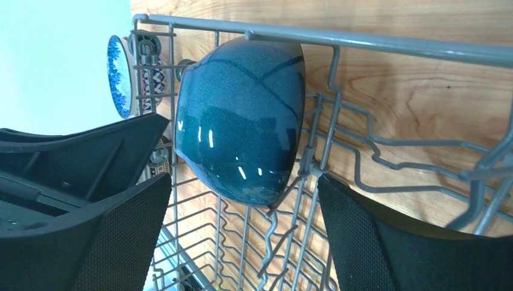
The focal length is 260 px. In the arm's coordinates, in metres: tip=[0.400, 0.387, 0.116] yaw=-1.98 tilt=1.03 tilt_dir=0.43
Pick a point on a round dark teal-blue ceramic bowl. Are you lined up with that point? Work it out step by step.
Round dark teal-blue ceramic bowl: at (241, 108)
Going straight down, the gripper lands at: (243, 178)
Gap right in the picture: about 0.000 m
Gap up in the picture: about 0.039 m
Picture right, in the arm's axes = (cos(yaw), sin(yaw)) = (cos(-1.98), sin(-1.98)) = (-0.398, -0.917)
Picture up, in the arm's axes = (-sin(yaw), cos(yaw)) = (0.917, -0.398)
Move = gap right * picture right + gap up * picture up = 0.000 * (-0.398, -0.917) + 0.039 * (0.917, -0.398) = (0.036, -0.016) m
Goal = tip + move = (0.400, 0.387) + (0.036, -0.016) = (0.436, 0.371) m
Distance to move = sqrt(0.036^2 + (-0.016)^2) = 0.039 m
Lined up (within 0.02 m)? 0.039 >= 0.02, so no
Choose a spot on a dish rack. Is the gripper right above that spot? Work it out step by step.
Dish rack: at (253, 254)
Going straight down, the gripper lands at: (243, 178)
Gap right in the picture: about -0.107 m (measured in the arm's xy plane; from this camera angle, the point appears right of the landing spot)
Gap up in the picture: about -0.162 m
Picture right, in the arm's axes = (cos(yaw), sin(yaw)) = (cos(-1.98), sin(-1.98)) = (-0.398, -0.917)
Picture up, in the arm's axes = (-sin(yaw), cos(yaw)) = (0.917, -0.398)
Move = gap right * picture right + gap up * picture up = -0.107 * (-0.398, -0.917) + (-0.162) * (0.917, -0.398) = (-0.106, 0.163) m
Goal = tip + move = (0.400, 0.387) + (-0.106, 0.163) = (0.294, 0.550) m
Distance to move = sqrt((-0.106)^2 + 0.163^2) = 0.194 m
Lined up (within 0.02 m)? 0.194 >= 0.02, so no
